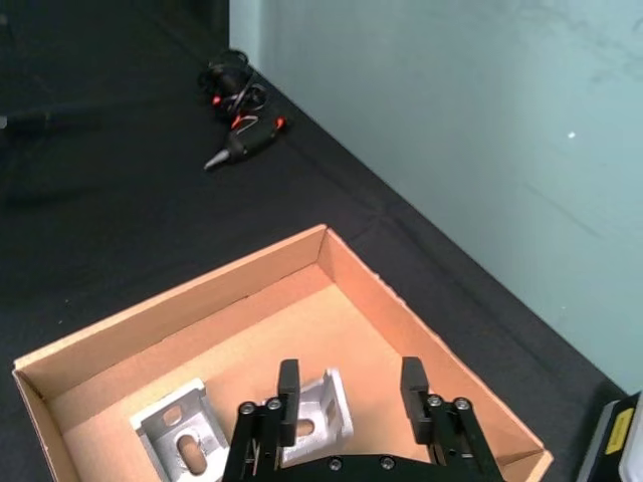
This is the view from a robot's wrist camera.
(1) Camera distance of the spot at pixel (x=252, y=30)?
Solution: around 949 mm
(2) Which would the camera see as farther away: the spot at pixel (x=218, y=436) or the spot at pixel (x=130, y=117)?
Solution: the spot at pixel (x=130, y=117)
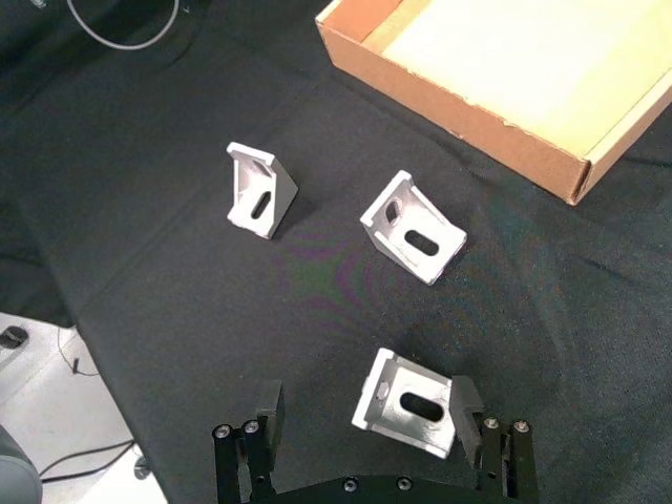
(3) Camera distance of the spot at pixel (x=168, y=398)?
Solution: around 251 mm
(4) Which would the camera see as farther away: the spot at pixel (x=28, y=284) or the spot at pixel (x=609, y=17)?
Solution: the spot at pixel (x=28, y=284)
